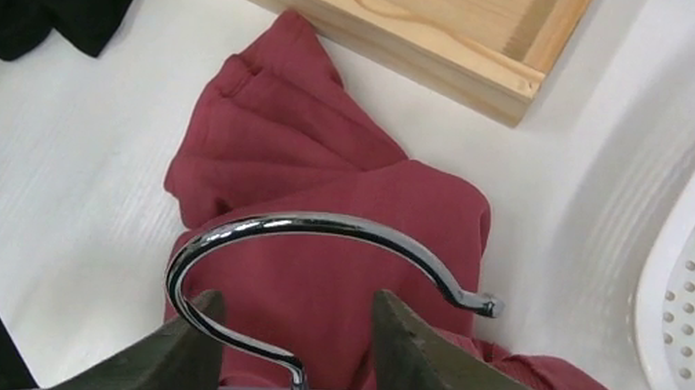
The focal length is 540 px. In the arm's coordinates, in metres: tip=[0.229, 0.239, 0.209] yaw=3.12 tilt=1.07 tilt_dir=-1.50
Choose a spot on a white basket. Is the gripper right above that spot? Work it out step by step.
White basket: pixel (691, 334)
Going straight down, the gripper lands at: (345, 316)
Error right in the picture: about 0.193 m
Error up in the picture: about -0.010 m
Picture right, in the arm's axes = (cos(yaw), sin(yaw)) = (cos(3.12), sin(3.12)) = (-1.000, 0.022)
Picture up, in the arm's axes = (-sin(yaw), cos(yaw)) = (-0.022, -1.000)
Move = error right * picture right + error up * picture up = 0.193 * (-1.000, 0.022) + (-0.010) * (-0.022, -1.000) = (-0.193, 0.014) m
New position = tip + move = (0.229, 0.239) + (-0.193, 0.014) = (0.036, 0.253) m
Length of the move = sqrt((-0.193)^2 + 0.014^2) = 0.194 m
Lined up (within 0.02 m)? 0.194 >= 0.02, so no
